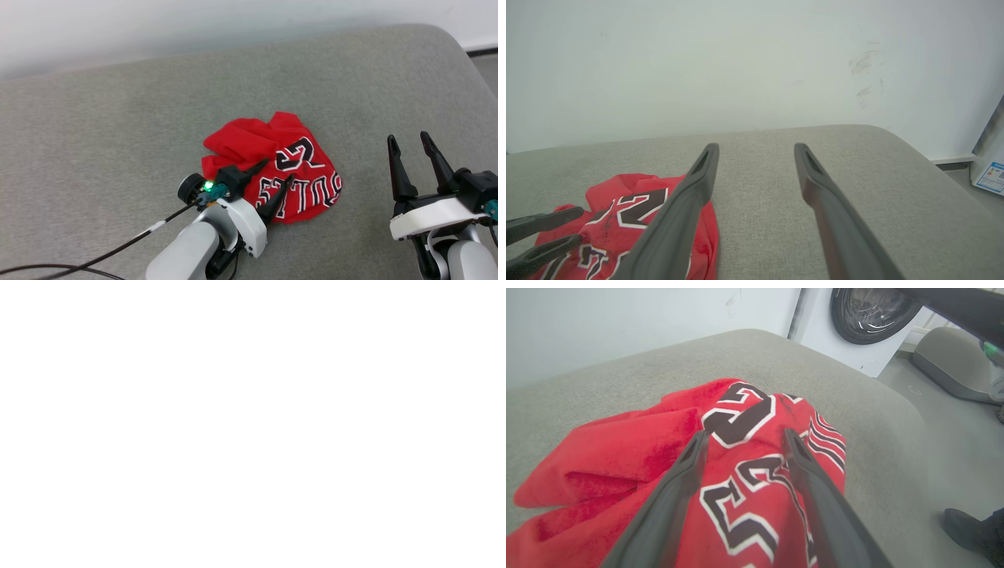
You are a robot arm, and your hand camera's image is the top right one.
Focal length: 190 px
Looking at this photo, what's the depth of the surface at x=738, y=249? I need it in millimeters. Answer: about 214 mm
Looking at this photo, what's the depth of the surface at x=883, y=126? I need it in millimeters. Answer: about 663 mm
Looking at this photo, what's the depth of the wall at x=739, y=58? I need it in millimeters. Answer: about 553 mm
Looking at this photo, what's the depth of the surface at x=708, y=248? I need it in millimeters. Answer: about 197 mm
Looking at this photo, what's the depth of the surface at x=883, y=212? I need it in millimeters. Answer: about 246 mm
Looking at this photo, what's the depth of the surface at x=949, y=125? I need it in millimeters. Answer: about 663 mm
